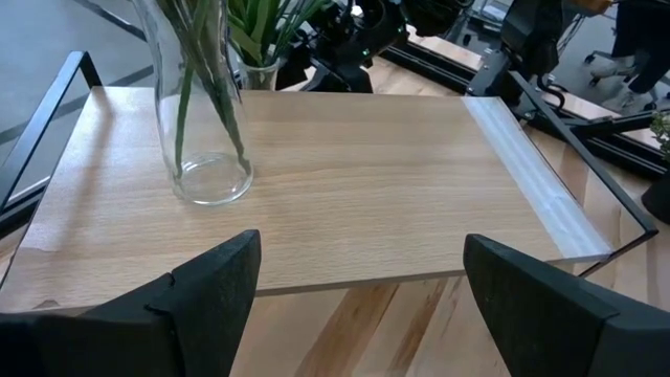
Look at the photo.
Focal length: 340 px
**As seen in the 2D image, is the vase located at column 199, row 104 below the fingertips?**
no

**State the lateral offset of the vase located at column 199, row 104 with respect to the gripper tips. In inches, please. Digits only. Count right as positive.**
-3.5

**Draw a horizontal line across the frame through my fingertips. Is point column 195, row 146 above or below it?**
above

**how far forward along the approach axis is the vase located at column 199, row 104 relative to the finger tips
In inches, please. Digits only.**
4.0

